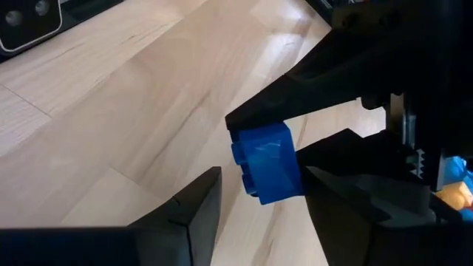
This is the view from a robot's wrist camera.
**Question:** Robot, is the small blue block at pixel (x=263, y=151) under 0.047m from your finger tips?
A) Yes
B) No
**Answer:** A

